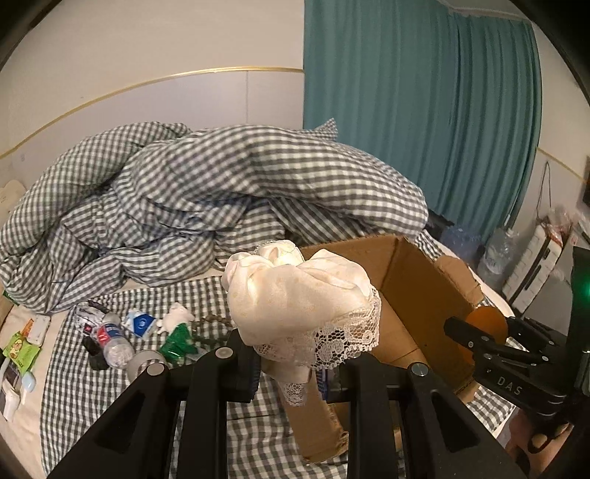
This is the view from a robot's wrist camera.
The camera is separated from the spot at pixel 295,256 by 98 millimetres.
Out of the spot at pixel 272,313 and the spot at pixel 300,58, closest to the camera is the spot at pixel 272,313.
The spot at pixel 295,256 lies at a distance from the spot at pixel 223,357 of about 51 millimetres.
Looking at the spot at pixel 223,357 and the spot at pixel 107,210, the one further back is the spot at pixel 107,210.
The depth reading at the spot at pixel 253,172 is 413 millimetres.
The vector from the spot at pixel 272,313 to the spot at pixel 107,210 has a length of 554 millimetres.
